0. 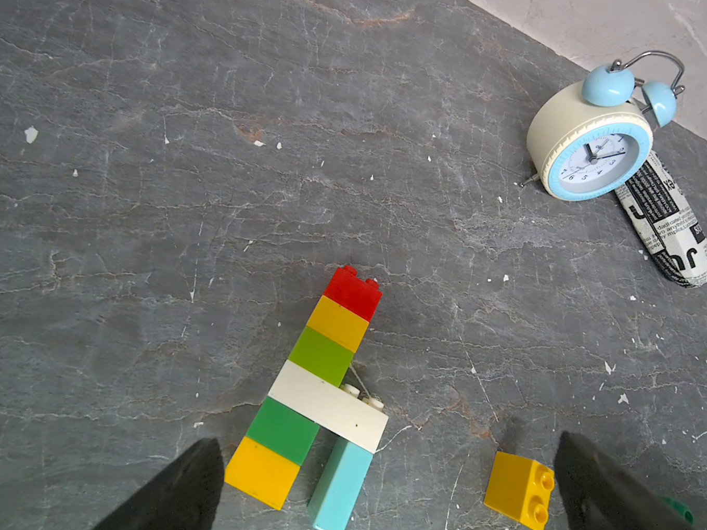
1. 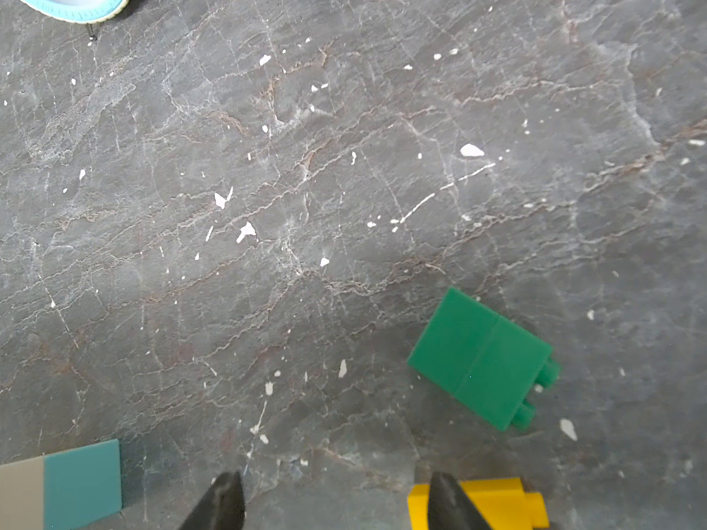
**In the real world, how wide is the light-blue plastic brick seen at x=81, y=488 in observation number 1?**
35 millimetres.

